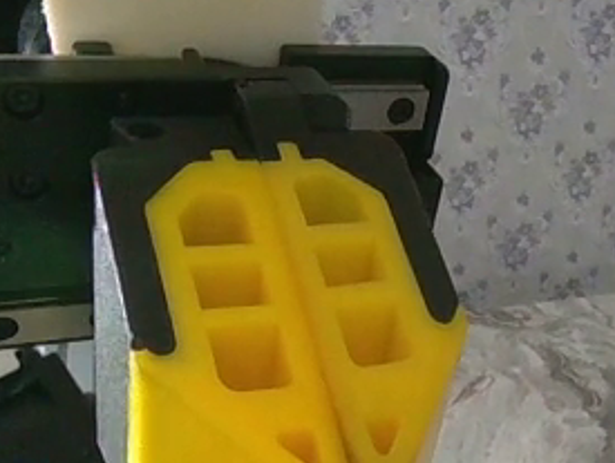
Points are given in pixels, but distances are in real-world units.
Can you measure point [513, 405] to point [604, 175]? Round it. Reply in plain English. From point [513, 405] to point [604, 175] it is 28 cm.
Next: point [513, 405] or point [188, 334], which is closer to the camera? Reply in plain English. Checking point [513, 405] against point [188, 334], the one with less depth is point [188, 334].
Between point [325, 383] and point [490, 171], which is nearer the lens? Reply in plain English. Measured from the camera, the closer of point [490, 171] and point [325, 383] is point [325, 383].
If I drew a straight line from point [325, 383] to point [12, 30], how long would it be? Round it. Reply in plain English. The distance separating point [325, 383] and point [12, 30] is roughly 18 cm.
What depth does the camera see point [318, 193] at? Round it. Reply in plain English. The distance from the camera to point [318, 193] comes out to 14 cm.
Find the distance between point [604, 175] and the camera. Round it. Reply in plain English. Along the camera's viewing axis, point [604, 175] is 80 cm out.
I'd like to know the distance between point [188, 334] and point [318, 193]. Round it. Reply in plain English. Straight-line distance, point [188, 334] to point [318, 193]: 4 cm.
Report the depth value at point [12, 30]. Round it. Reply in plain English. The distance between the lens and point [12, 30] is 26 cm.
